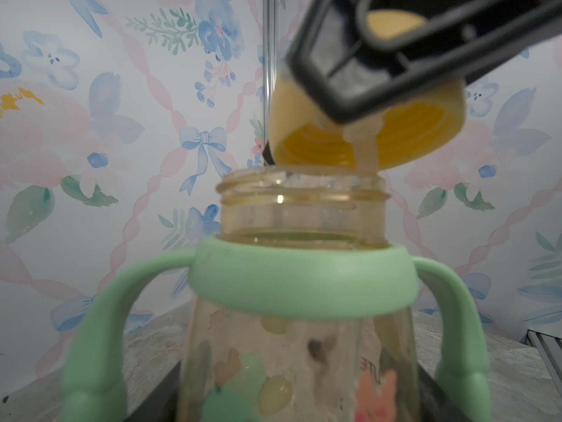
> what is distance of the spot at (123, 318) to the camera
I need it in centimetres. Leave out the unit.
6.4
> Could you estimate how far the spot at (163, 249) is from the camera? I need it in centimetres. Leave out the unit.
58.3
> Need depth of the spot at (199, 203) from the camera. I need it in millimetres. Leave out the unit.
646
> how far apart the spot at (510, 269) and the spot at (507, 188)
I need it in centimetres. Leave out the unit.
16.2
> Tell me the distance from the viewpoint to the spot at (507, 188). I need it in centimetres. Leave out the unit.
44.8
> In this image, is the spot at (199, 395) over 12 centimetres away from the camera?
nope
